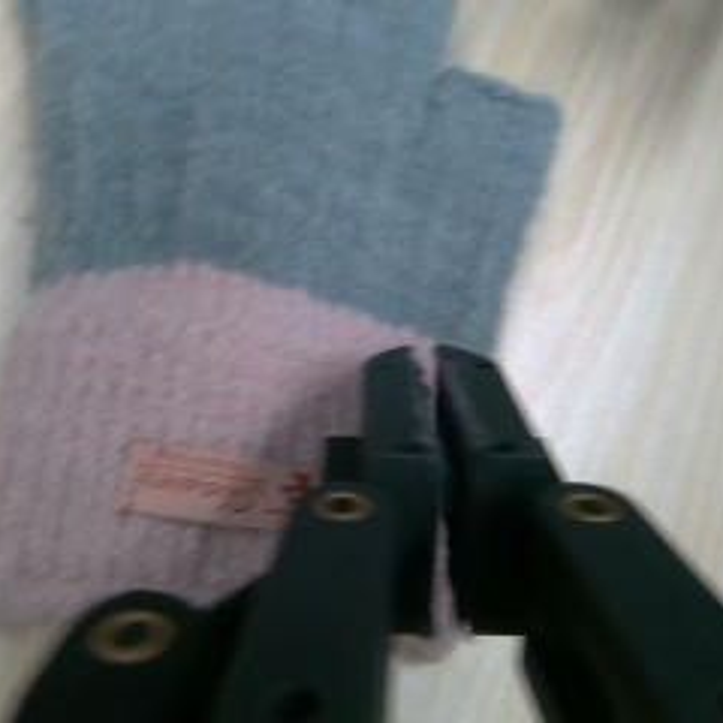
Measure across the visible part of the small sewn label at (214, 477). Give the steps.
Actual size ≈ 1.1 cm
Opposite edges: (209, 522), (218, 453)
Size in pixels = sqrt((218 - 209)^2 + (522 - 453)^2) = 70 px
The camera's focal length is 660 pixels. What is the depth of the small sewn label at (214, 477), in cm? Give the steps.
Depth = focal length * actual size / size in pixels = 660 * 1.1 / 70 = 10.4 cm
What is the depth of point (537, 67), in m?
0.179
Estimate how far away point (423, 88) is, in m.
0.162
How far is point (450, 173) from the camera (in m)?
0.155
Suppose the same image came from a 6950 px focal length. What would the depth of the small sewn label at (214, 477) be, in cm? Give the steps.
Depth = focal length * actual size / size in pixels = 6950 * 1.1 / 70 = 109.2 cm
